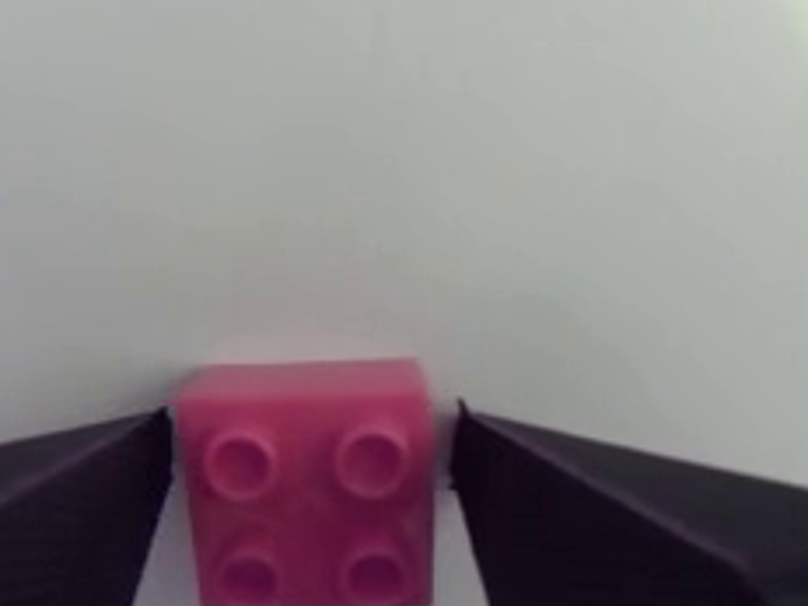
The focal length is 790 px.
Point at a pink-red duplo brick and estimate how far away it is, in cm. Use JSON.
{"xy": [313, 485], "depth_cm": 9.2}
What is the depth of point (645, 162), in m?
0.11
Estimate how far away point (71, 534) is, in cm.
7.3
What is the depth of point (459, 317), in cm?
11.4
